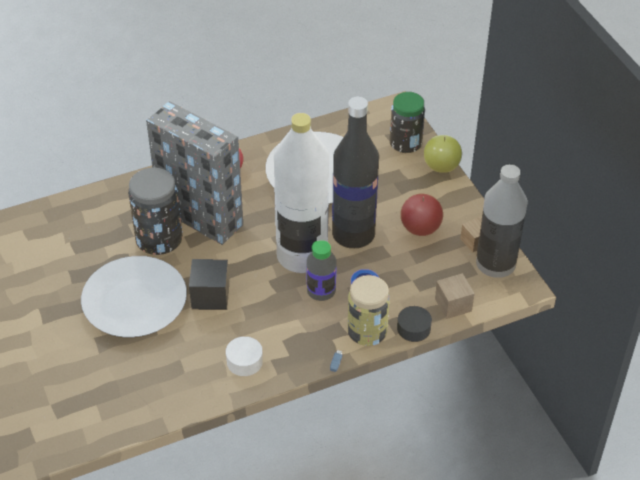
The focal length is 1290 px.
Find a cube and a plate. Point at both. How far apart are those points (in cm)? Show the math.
Cube: pixel (209, 284), depth ≈ 208.4 cm
Plate: pixel (133, 296), depth ≈ 213.8 cm
Offset in the image plane ≈ 13.3 cm
Depth offset = 213.8 - 208.4 = 5.4 cm
Straight-line distance = sqrt(offset in the image plane^2 + depth offset^2) = sqrt(13.3^2 + 5.4^2) = 14.4 cm
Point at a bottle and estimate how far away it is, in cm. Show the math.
Location: (502, 225)
Edges: (482, 218), (523, 224)
Size in pixels = sqrt((523 - 482)^2 + (224 - 218)^2) = 41 px
Real size ≈ 6.6 cm
Depth = focal length * real size / size in pixels = 1290 * 6.6 / 41 = 207.7 cm
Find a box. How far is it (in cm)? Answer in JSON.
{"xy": [199, 169], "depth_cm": 211.5}
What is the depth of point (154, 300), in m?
2.133
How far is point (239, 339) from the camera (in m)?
2.049
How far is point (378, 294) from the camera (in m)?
2.007
